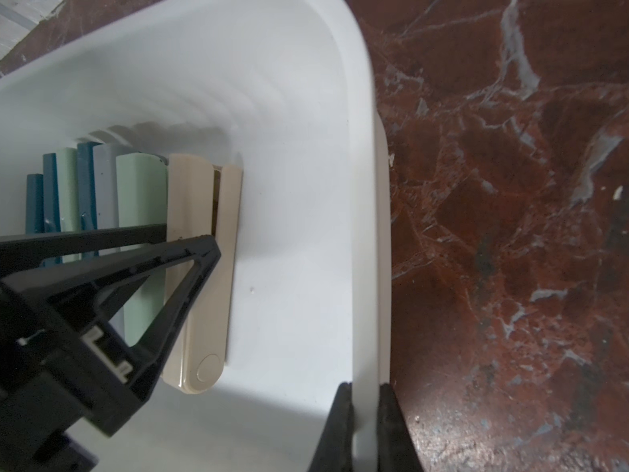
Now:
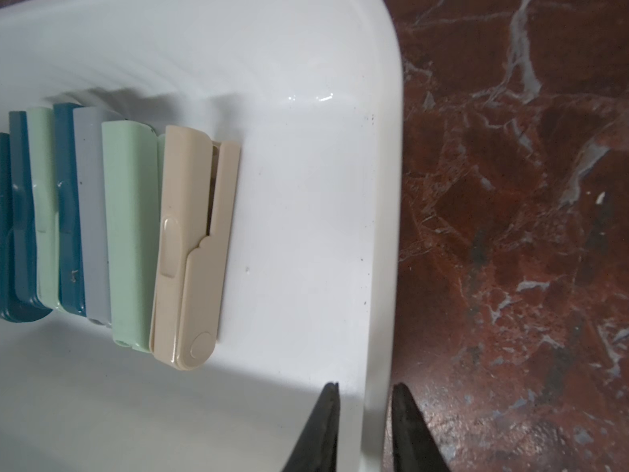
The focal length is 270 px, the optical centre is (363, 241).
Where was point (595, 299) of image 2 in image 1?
[623, 307]
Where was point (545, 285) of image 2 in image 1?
[563, 293]
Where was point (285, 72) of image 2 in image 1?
[277, 93]
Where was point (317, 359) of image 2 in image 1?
[322, 381]
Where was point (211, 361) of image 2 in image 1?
[219, 384]
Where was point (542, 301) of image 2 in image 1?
[561, 312]
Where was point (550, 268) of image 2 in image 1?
[566, 274]
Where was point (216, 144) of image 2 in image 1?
[218, 168]
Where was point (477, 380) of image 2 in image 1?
[493, 402]
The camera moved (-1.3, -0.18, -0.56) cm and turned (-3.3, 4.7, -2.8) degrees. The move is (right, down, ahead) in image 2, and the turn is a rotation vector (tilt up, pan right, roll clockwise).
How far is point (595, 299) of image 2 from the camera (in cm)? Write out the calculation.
Same point in image 1: (623, 307)
Lens distortion: small
With the camera's turn undone = (623, 307) rotated by (3.3, -4.7, 2.8) degrees = (578, 298)
Disparity in x = 578 - 595 = -17 px
Pixels from centre = 578 - 363 = 215 px
Depth = (focal length · move right - pixels from centre · move ahead) / disparity = (270 · (-1.3) - 215 · (-0.56)) / (-17) = (-351 - (-120.4)) / (-17) = -230.6 / (-17) = 13.6 cm
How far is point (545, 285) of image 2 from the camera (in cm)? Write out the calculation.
Same point in image 1: (563, 293)
Lens distortion: small
With the camera's turn undone = (563, 293) rotated by (3.3, -4.7, 2.8) degrees = (527, 283)
Disparity in x = 527 - 545 = -18 px
Pixels from centre = 527 - 363 = 164 px
Depth = (focal length · move right - pixels from centre · move ahead) / disparity = (270 · (-1.3) - 164 · (-0.56)) / (-18) = (-351 - (-91.84)) / (-18) = -259.16 / (-18) = 14.4 cm
